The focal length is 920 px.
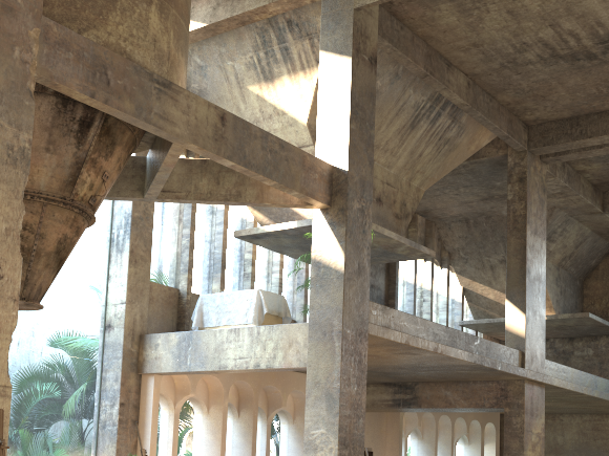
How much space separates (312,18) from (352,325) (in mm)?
5402

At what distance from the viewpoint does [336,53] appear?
14.8m

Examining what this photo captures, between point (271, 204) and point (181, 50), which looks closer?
point (181, 50)

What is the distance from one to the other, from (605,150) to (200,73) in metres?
8.93

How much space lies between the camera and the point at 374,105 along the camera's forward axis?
15.0m

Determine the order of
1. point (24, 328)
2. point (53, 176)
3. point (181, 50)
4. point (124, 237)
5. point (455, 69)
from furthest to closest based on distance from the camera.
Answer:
point (24, 328)
point (455, 69)
point (124, 237)
point (181, 50)
point (53, 176)

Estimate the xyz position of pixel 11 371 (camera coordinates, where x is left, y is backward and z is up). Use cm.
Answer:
(1794, -5480, -869)

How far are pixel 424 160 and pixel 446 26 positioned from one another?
3.72 metres

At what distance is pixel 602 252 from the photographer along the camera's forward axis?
92.0 feet

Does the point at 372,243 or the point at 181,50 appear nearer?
the point at 181,50

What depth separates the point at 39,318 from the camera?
57266 mm

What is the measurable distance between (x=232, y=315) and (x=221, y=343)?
955mm

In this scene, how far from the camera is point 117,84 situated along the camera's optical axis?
10706 millimetres

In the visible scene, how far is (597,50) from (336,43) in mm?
5297

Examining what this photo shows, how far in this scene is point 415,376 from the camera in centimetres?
1967

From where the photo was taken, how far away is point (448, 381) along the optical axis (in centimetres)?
2022

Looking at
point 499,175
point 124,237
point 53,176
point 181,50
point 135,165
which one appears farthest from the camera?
point 499,175

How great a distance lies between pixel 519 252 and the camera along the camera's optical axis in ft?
66.1

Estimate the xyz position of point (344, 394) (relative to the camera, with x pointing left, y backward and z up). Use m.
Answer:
(-0.59, -13.34, -2.43)

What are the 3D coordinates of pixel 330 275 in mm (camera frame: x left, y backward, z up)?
(-380, -13852, -709)

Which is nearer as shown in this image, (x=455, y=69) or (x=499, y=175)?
(x=455, y=69)

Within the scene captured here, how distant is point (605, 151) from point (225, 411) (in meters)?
9.88

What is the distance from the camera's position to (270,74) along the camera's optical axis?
1676 cm
